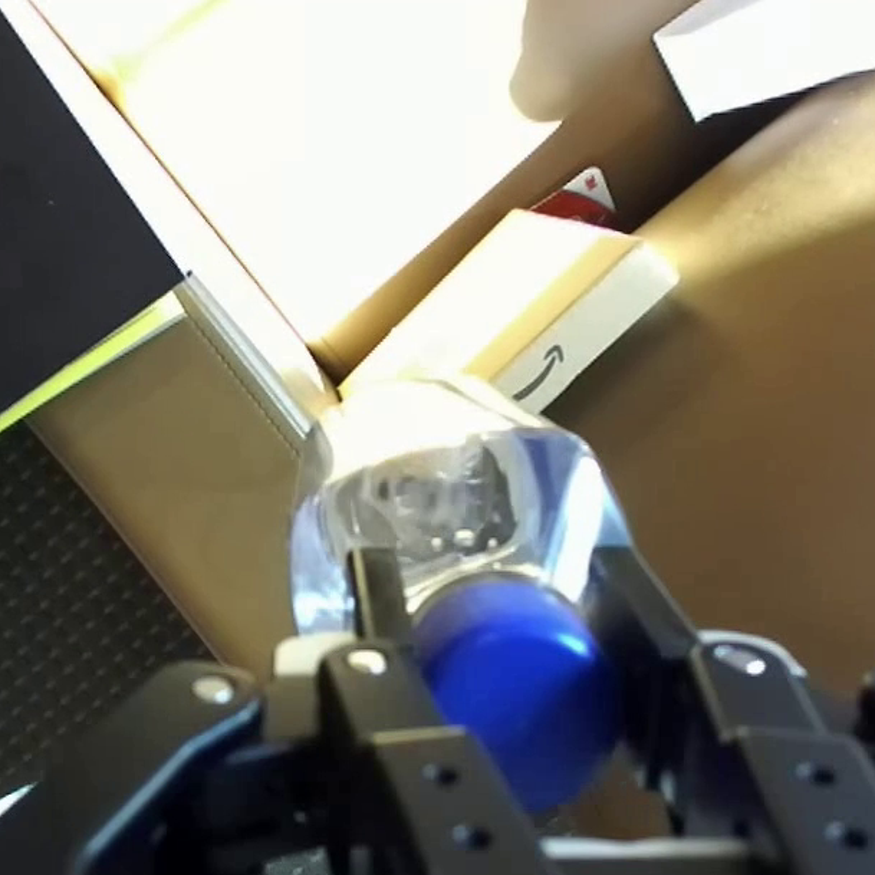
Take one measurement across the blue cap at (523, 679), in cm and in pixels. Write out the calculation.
Physical span: about 3.3 cm
Opposite edges: (450, 597), (600, 766)
Span in pixels = sqrt((600 - 450)^2 + (766 - 597)^2) = 226 px
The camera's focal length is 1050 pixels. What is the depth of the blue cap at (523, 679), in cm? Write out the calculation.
Distance = focal length * physical span / span in pixels = 1050 * 3.3 / 226 = 15.3 cm
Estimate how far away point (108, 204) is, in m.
0.415
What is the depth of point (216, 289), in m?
0.487
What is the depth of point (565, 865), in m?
0.096
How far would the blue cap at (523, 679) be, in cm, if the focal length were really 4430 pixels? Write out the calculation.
Distance = focal length * physical span / span in pixels = 4430 * 3.3 / 226 = 64.7 cm
